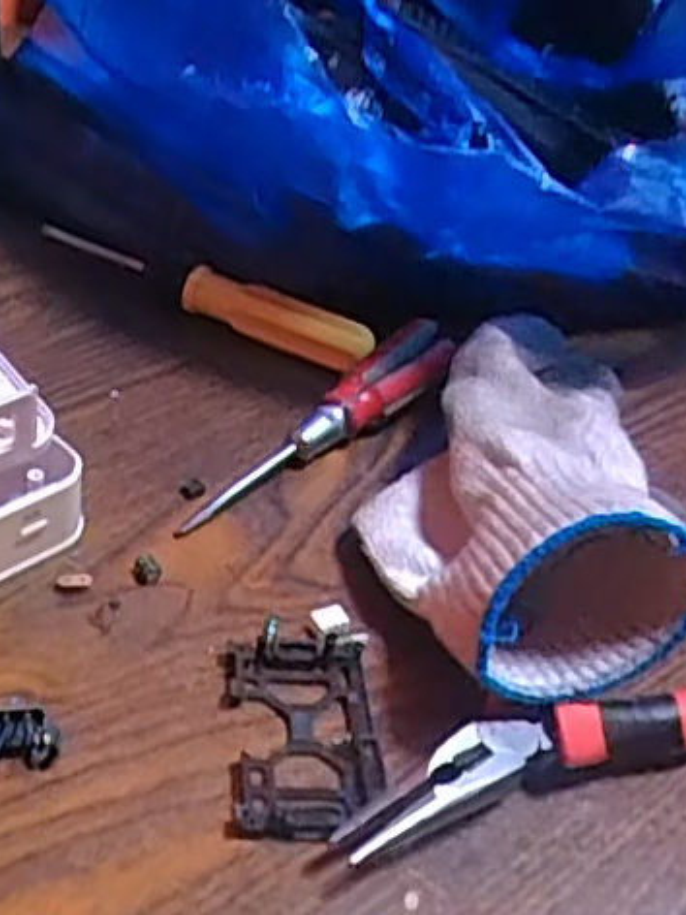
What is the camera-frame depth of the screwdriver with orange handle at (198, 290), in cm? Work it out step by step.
Opposite edges: (42, 233), (368, 353)
Physical size across the view: about 14.7 cm
Size in pixels = sqrt((368 - 42)^2 + (353 - 233)^2) = 347 px
Focal length: about 1140 px
Distance from the camera = focal length * physical size / size in pixels = 1140 * 14.7 / 347 = 48.3 cm
